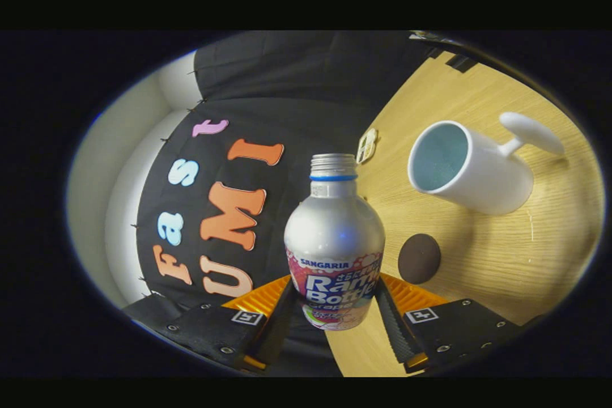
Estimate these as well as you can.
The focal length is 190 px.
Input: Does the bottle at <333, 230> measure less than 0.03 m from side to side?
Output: no
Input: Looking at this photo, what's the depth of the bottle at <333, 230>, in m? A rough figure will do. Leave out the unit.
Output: 0.09
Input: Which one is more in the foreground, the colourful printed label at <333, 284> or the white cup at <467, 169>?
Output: white cup
